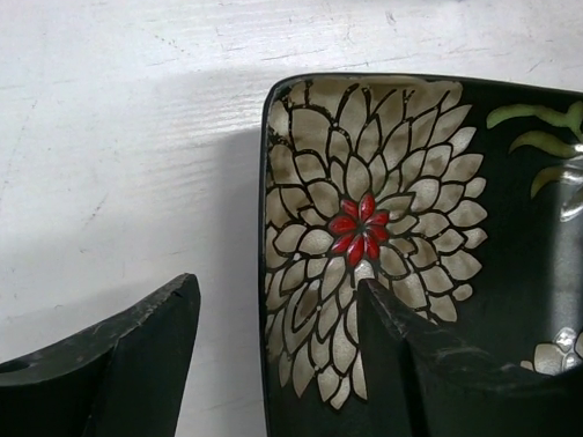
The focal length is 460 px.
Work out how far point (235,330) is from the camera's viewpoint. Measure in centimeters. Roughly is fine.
about 21 centimetres
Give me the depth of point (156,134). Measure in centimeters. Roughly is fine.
about 20 centimetres
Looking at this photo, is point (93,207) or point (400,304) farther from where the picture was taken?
point (93,207)
